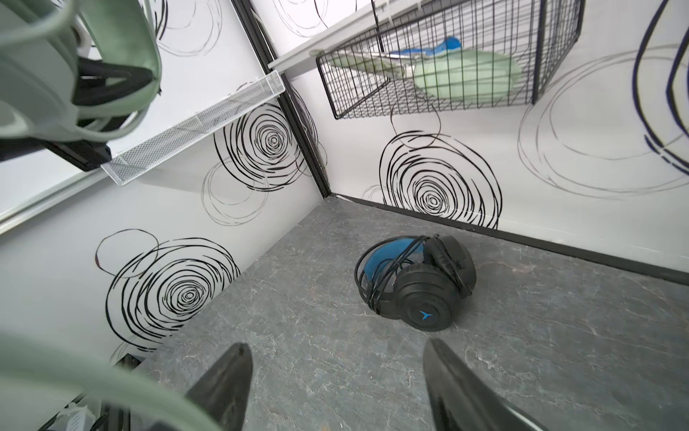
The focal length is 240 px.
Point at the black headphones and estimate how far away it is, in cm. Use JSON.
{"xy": [417, 283], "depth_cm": 35.4}
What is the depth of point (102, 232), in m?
0.56
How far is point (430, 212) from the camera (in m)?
0.63
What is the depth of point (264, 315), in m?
0.56
